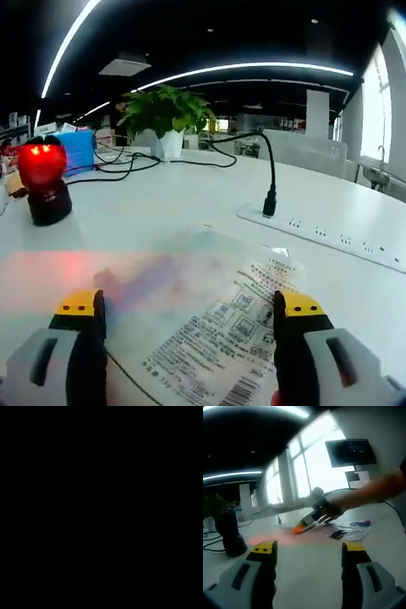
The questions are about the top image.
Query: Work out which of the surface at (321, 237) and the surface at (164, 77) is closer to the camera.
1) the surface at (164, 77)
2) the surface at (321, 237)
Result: 2)
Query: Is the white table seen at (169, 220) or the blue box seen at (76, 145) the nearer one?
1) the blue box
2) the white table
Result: 2)
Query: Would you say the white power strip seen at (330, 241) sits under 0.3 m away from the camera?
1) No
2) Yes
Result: 2)
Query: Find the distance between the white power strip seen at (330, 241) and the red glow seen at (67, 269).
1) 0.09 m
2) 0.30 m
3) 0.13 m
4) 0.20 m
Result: 2)
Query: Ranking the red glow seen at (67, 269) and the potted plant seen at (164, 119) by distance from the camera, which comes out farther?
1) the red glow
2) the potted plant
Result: 2)
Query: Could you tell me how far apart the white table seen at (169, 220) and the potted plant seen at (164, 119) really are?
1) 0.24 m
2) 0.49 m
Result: 2)
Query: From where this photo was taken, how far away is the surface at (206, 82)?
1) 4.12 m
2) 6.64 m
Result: 1)
